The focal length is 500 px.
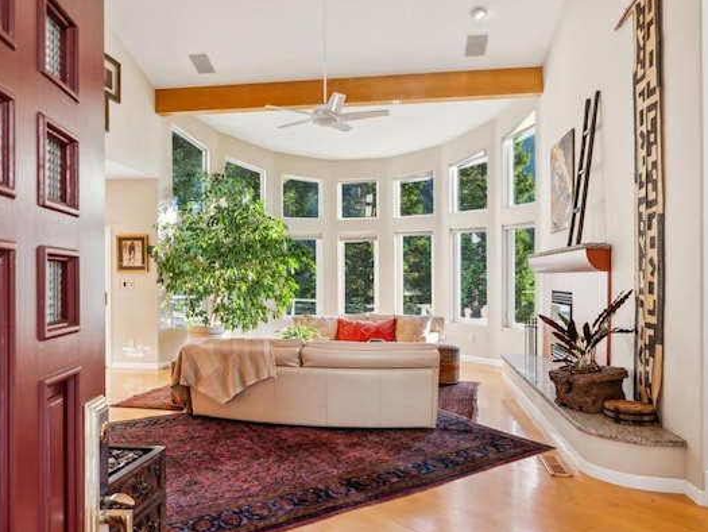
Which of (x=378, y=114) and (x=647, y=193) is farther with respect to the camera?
(x=378, y=114)

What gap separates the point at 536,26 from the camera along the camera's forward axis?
214 inches

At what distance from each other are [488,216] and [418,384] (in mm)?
4300

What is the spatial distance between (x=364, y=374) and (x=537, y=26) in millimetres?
4159

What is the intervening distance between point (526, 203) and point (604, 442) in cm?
438

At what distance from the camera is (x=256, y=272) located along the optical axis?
6.75m

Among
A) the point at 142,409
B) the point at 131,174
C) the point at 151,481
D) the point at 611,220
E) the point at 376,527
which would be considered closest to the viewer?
the point at 151,481

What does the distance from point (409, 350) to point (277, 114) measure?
4.46 m

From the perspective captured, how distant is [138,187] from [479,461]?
5564mm

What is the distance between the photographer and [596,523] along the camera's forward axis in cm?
260

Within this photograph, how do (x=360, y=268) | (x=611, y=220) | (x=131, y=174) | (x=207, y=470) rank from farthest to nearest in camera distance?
(x=360, y=268), (x=131, y=174), (x=611, y=220), (x=207, y=470)

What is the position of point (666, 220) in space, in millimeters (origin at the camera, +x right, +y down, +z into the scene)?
(1928, -278, 3148)

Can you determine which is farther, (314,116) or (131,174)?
(131,174)

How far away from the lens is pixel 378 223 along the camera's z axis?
9.35m

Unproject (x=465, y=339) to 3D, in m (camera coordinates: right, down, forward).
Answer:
(1.77, 1.17, 7.97)

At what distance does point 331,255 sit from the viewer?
9.50 meters

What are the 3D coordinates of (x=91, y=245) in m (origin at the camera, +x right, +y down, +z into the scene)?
(-0.41, -0.03, 0.76)

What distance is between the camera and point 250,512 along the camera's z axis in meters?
2.68

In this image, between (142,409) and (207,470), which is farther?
(142,409)

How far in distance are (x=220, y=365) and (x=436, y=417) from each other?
1.89 m

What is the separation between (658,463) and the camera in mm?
2995

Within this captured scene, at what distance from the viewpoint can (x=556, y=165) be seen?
547cm

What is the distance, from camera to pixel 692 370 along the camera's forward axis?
2.90 metres
